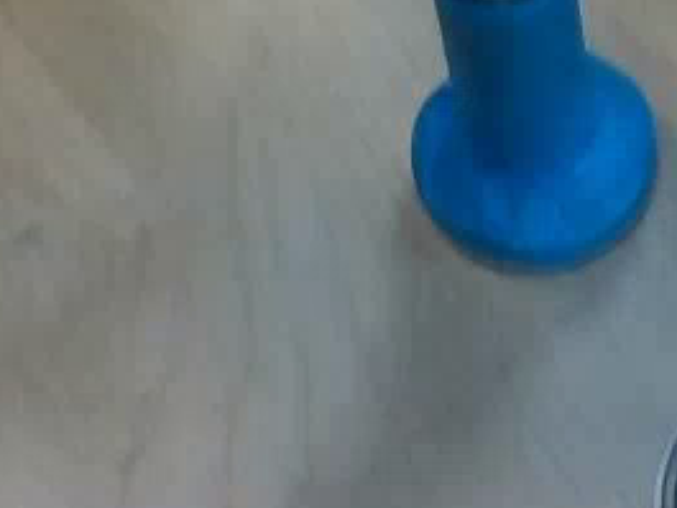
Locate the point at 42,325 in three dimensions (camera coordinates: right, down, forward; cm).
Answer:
(-6.0, 1.5, 33.4)

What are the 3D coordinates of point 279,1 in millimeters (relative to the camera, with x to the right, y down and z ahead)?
(-13, -58, 365)

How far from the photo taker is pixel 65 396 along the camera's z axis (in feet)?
1.063

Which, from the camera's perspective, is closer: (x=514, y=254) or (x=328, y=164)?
(x=514, y=254)

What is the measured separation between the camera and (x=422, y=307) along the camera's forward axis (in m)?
0.318

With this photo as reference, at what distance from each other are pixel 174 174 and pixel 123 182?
11mm

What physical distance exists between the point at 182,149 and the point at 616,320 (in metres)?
0.105

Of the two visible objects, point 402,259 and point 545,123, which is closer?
point 545,123

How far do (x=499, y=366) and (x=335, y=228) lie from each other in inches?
1.92

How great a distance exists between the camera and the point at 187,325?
1.072 feet

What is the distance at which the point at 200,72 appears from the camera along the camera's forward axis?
1.178 feet

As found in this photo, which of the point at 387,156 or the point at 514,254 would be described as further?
the point at 387,156

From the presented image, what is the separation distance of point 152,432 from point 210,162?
0.064 metres

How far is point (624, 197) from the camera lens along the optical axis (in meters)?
0.306

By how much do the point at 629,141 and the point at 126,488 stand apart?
120mm

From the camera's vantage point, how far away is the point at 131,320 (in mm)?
330

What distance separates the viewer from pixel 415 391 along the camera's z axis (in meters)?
0.308

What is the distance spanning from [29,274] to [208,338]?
0.043 m

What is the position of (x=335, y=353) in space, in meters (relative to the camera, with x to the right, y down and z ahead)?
(-0.001, 0.020, 0.316)

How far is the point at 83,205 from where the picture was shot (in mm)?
347

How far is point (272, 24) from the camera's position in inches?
14.25
